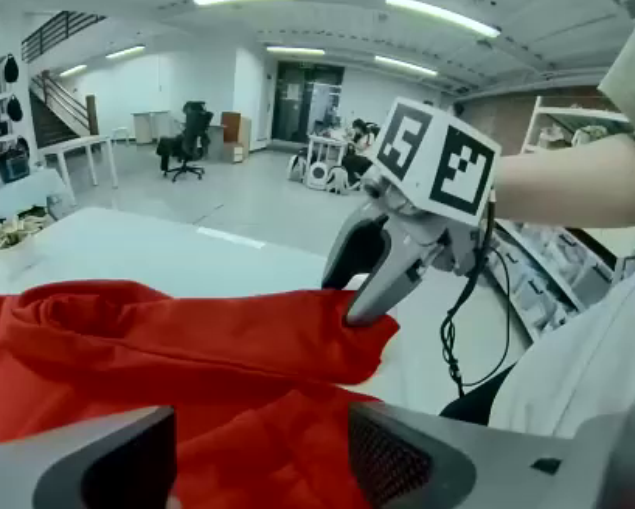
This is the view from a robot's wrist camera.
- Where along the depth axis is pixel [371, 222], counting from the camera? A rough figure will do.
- 24 centimetres.
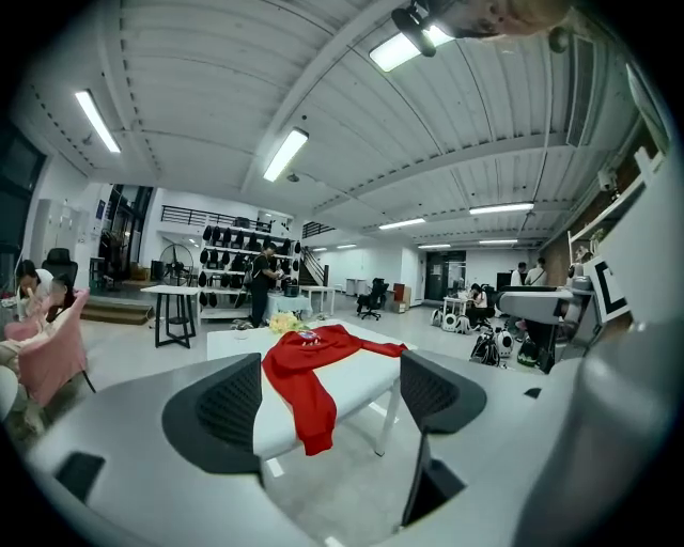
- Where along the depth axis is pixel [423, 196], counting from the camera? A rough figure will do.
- 294 centimetres.
